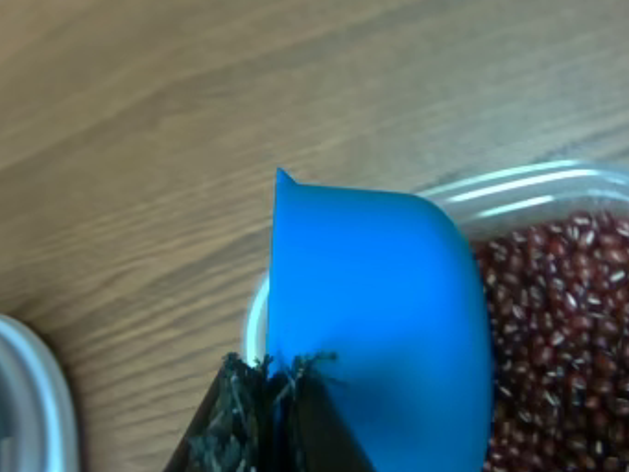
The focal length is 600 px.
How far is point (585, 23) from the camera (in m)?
0.260
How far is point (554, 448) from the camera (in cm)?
20.8
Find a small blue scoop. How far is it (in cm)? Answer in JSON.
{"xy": [375, 301], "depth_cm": 11.8}
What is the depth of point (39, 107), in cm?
40.4
